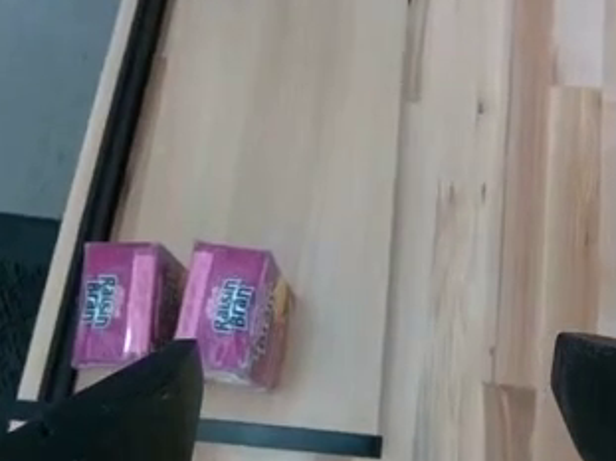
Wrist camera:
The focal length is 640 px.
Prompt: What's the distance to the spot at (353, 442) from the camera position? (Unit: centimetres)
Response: 32.2 cm

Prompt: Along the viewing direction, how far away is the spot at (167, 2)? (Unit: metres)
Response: 0.606 m

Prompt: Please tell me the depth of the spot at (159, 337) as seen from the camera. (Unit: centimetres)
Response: 36.4 cm

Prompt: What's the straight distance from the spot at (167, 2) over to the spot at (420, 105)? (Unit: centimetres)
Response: 25.5 cm

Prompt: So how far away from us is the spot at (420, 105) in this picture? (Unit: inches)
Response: 22.2 in

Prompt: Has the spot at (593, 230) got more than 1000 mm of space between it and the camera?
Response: no

